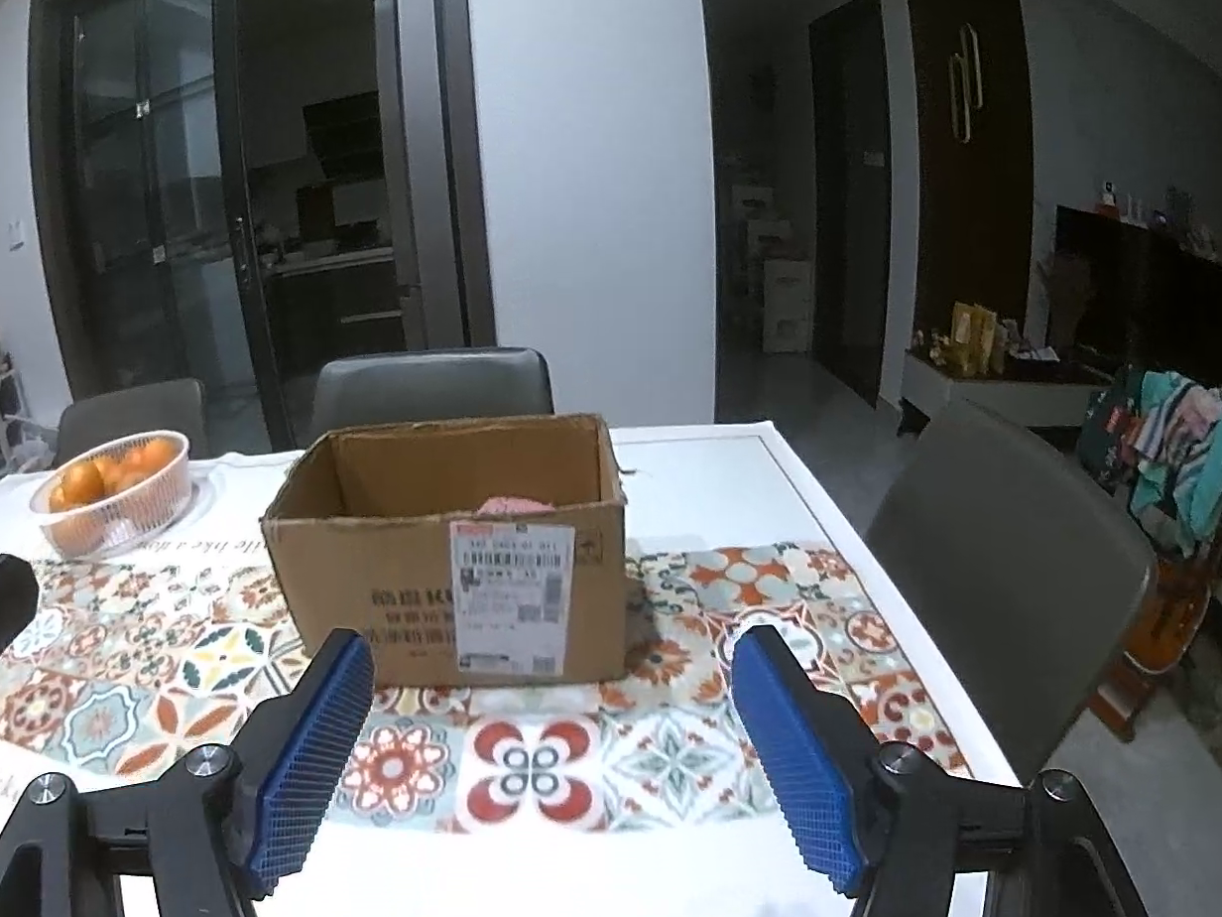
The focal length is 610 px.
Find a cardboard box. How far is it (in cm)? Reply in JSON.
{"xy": [368, 524], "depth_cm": 35.3}
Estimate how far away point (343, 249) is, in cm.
347.4
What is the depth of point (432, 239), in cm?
161.7
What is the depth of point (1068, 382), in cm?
186.1
